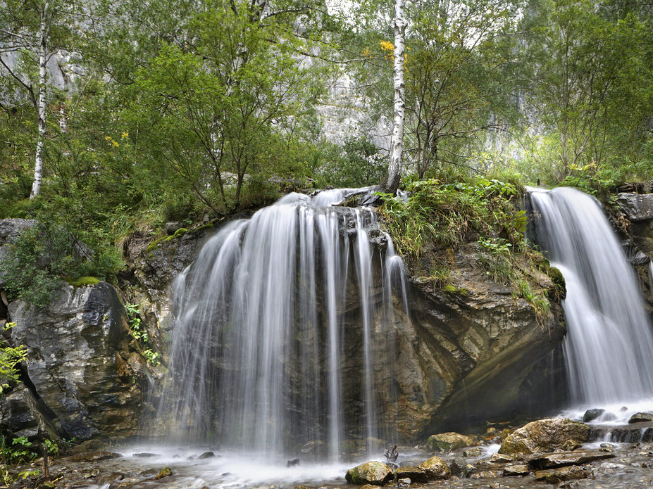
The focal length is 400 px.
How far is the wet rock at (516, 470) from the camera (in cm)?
516.4
